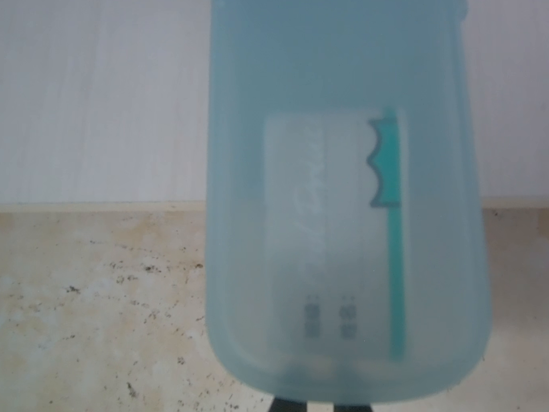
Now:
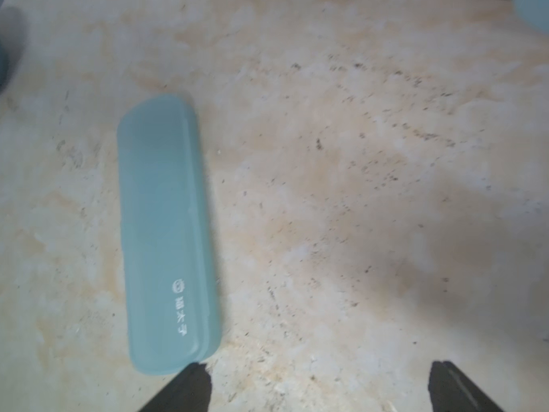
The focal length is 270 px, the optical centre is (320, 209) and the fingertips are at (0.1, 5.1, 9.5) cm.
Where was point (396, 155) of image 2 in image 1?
[226, 375]
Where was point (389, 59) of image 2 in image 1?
[183, 252]
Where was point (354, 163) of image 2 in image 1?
[182, 403]
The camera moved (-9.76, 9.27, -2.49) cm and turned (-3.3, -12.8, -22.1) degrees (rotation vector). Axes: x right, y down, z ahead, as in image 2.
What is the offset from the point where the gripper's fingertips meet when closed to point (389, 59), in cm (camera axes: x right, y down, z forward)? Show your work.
Same point in image 1: (183, 252)
Lens distortion: small
Corrected for the turn = (183, 252) rotated by (3.3, 12.8, 22.1) degrees = (249, 195)
Shift in x = 249 - 389 = -140 px
Pixels from centre = 249 - 320 = -71 px
Depth = (focal length * move right - pixels from centre * move ahead) / shift = (270 * (-9.76) - (-71) * (-2.49)) / (-140) = (-2635.2 - 176.79) / (-140) = -2811.99 / (-140) = 20.1 cm
Right of the camera: about 5.2 cm
Down from the camera: about -10.4 cm
Offset = (right, down, depth) - fingertips = (5.2, -10.4, 20.1) - (0.1, 5.1, 9.5) = (5.1, -15.5, 10.6) cm
If I closed now, would that point be between the fingertips? no
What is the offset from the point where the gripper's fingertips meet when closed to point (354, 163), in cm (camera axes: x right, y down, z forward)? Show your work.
Same point in image 1: (182, 403)
Lens distortion: small, but non-square pixels can throw off triangulation
Estimated depth: about 19.7 cm
Right of the camera: about 2.5 cm
Down from the camera: about -3.1 cm
Offset = (right, down, depth) - fingertips = (2.5, -3.1, 19.7) - (0.1, 5.1, 9.5) = (2.4, -8.2, 10.2) cm
If I closed now, would that point be between the fingertips? no
